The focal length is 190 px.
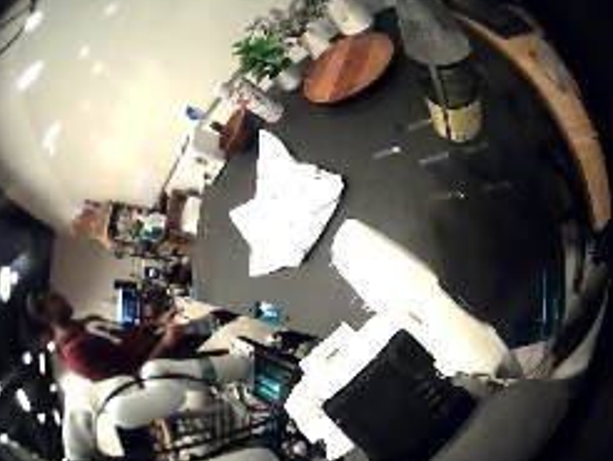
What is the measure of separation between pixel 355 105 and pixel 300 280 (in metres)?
0.41

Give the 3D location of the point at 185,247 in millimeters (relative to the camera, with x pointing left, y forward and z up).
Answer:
(1054, 1436, -153)

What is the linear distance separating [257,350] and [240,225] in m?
0.39

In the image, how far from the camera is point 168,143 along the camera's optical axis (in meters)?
0.96

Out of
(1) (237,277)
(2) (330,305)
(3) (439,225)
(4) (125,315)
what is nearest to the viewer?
(3) (439,225)

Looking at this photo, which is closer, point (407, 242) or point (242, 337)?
point (407, 242)

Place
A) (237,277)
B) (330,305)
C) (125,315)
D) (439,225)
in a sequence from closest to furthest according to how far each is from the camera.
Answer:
(439,225), (330,305), (237,277), (125,315)

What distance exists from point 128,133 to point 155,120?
0.26 metres

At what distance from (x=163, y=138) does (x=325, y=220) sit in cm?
122.4

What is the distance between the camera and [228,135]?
682 millimetres

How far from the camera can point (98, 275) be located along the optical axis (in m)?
2.68

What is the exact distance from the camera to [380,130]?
338 millimetres

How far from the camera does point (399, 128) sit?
312mm

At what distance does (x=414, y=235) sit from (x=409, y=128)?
190 mm

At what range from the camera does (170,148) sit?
1.00 metres

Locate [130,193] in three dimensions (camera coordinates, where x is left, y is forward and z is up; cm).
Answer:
(172.0, 134.9, 39.9)

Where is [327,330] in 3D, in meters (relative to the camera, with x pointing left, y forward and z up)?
(-0.044, 0.321, -0.179)

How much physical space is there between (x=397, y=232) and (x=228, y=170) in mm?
719

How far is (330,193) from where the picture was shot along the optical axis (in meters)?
0.35

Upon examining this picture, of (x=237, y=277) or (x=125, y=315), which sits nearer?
(x=237, y=277)

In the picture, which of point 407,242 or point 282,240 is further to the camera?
point 282,240

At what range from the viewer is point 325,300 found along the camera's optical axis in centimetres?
34.0

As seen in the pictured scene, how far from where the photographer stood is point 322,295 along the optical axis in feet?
1.14
